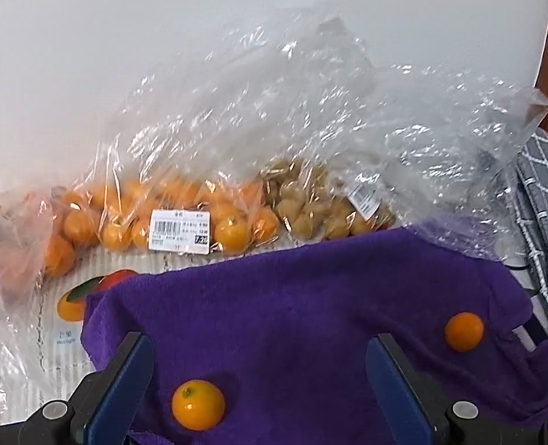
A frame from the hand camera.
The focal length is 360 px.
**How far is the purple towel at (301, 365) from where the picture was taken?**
24.2 centimeters.

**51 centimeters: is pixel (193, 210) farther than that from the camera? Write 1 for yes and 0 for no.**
0

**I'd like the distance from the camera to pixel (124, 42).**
29.4 centimeters.

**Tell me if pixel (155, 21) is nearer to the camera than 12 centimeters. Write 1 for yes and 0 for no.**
0

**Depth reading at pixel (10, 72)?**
26.1 centimeters.

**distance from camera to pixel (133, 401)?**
8.2 centimeters.

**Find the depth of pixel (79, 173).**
35.3 centimeters.

